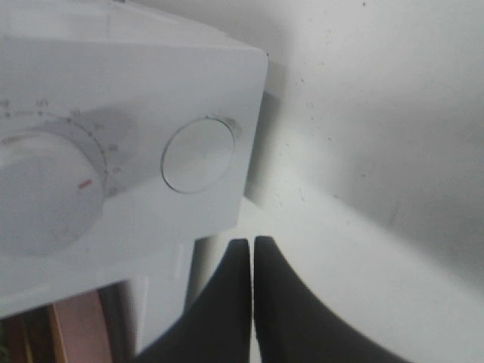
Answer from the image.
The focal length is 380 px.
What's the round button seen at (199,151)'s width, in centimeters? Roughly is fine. ~3 centimeters
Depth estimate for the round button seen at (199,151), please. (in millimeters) ~157 millimeters
